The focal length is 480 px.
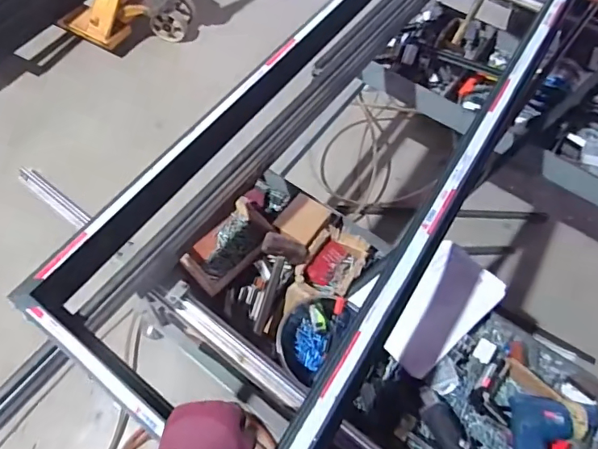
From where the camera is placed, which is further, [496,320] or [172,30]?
[172,30]

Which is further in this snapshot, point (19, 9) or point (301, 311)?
point (19, 9)

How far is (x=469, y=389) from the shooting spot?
1.136 meters

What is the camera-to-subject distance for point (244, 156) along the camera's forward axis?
1.024 m

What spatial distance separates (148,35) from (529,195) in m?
2.066

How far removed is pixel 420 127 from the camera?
222.1 cm

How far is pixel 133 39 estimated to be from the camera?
2.444 metres

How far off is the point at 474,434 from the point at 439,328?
23.2cm

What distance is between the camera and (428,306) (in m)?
1.191

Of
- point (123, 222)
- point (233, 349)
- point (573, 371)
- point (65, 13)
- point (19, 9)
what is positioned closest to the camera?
point (123, 222)

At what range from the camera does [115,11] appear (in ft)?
7.421

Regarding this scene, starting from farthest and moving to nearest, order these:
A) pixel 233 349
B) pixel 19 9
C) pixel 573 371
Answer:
pixel 19 9
pixel 573 371
pixel 233 349

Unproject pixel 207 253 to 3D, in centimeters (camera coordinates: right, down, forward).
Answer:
(-23.6, 7.3, 122.3)

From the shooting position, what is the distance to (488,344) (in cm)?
113.8

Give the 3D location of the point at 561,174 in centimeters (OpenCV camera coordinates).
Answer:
(84.4, -16.5, 159.4)

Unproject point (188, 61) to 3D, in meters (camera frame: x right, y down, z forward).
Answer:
(-0.585, -0.857, 2.431)

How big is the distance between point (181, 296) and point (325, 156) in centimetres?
132.9

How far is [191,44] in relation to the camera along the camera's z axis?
99.99 inches

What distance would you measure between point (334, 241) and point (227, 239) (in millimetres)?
280

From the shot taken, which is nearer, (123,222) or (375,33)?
(123,222)

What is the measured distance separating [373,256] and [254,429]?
701 millimetres

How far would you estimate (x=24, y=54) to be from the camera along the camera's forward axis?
236.1cm

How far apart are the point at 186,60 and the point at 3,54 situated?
2.931ft
